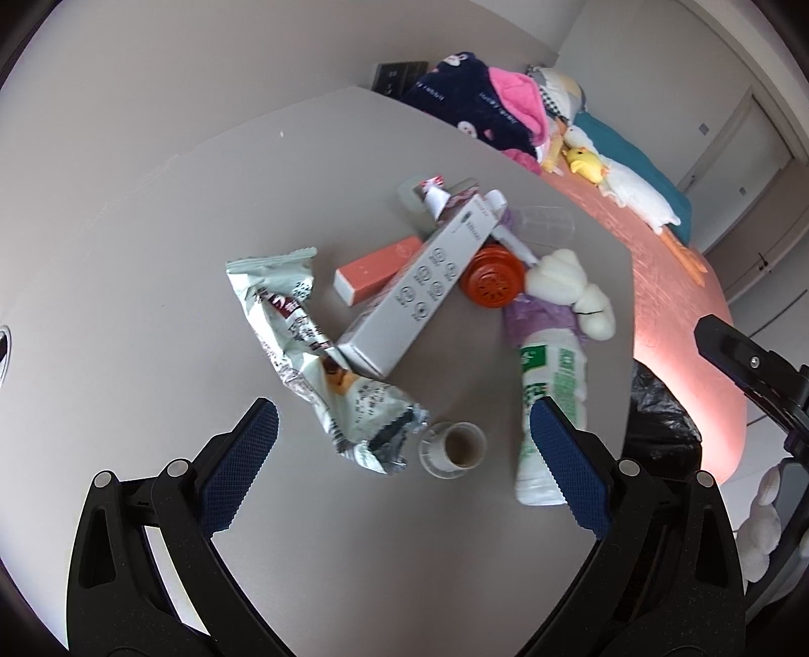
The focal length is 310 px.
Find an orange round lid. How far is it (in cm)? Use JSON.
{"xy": [493, 276], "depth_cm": 19.3}
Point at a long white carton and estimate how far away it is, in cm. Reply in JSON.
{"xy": [425, 288], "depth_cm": 16.8}
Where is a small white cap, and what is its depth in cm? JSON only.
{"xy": [453, 445], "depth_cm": 14.3}
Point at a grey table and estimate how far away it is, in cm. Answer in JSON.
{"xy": [152, 253], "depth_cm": 16.6}
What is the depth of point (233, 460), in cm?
7.4
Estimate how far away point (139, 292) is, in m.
0.150
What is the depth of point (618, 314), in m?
0.270
